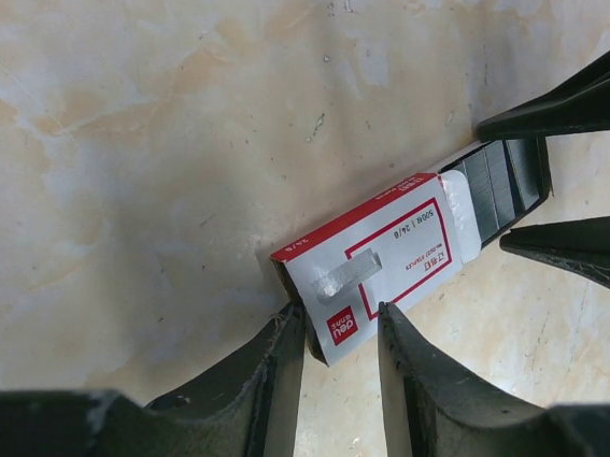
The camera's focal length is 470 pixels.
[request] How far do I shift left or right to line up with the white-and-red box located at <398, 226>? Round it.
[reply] right: 2 cm
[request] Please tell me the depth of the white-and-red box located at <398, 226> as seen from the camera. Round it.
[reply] 16 cm
